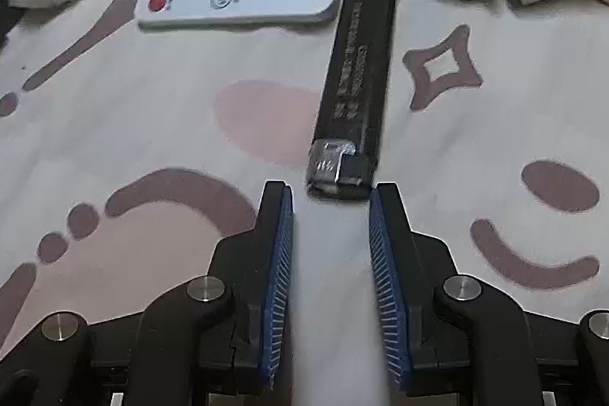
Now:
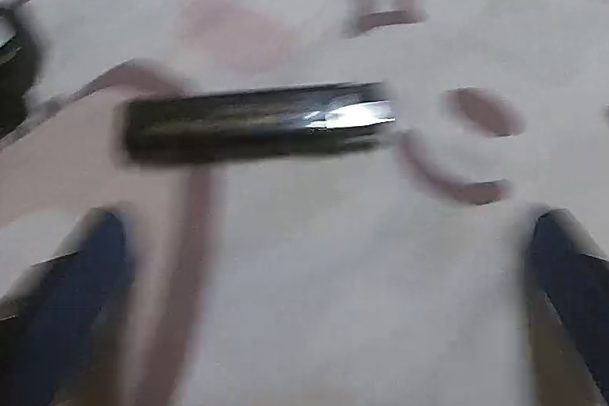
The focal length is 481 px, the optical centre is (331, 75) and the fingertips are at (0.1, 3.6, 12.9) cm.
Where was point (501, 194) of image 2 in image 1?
[589, 273]
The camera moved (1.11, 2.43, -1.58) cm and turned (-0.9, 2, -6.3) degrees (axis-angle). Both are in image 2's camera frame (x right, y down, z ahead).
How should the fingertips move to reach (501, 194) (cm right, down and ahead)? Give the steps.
In image 1: (589, 273)
Lens distortion: too large to triangulate
Depth by eye ≈ 12.5 cm
Right of the camera ≈ 4.7 cm
Down from the camera ≈ 3.3 cm
Offset = (right, down, depth) - fingertips = (4.7, 3.3, 12.5) - (0.1, 3.6, 12.9) = (4.6, -0.3, -0.4) cm
Between the fingers? maybe
